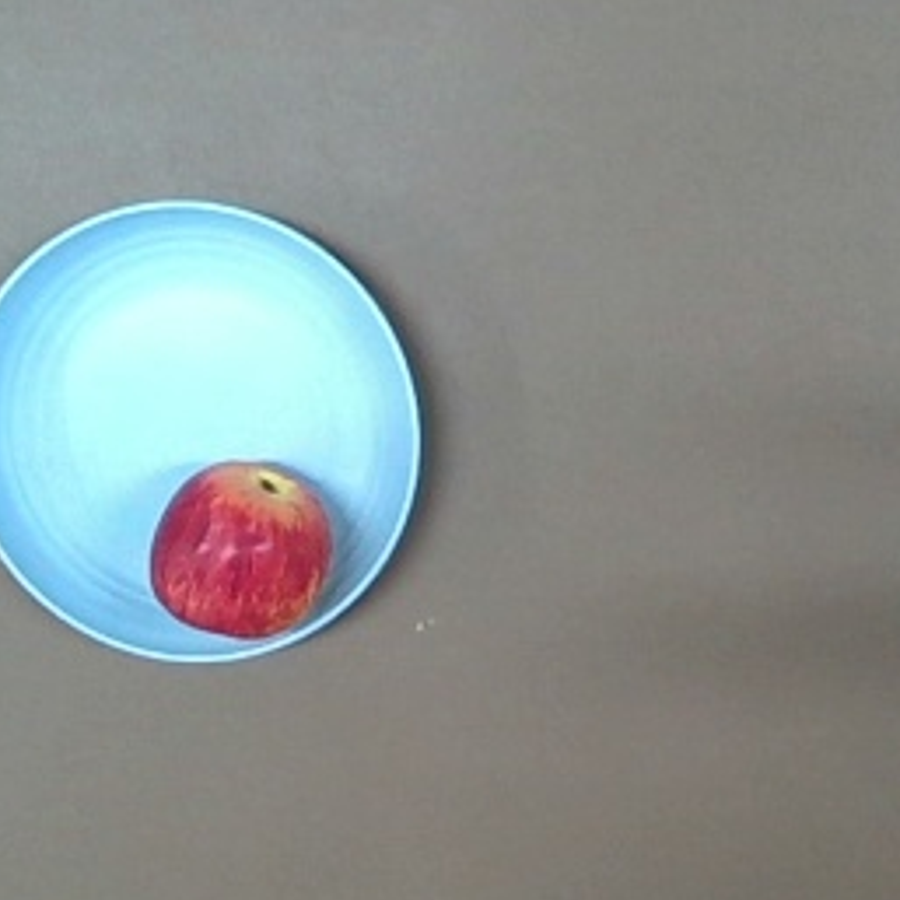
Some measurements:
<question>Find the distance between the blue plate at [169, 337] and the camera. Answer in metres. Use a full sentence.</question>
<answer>Along the camera's viewing axis, the blue plate at [169, 337] is 0.590 metres out.</answer>
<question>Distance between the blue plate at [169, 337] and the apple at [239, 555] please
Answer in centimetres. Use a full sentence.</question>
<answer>The straight-line distance between the blue plate at [169, 337] and the apple at [239, 555] is 11.0 centimetres.</answer>
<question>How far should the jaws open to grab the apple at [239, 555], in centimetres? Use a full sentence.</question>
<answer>The width of the apple at [239, 555] is 7.2 centimetres.</answer>
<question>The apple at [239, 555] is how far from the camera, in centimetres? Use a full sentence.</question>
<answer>Relative to the camera, the apple at [239, 555] sits at a depth of 54.7 centimetres.</answer>
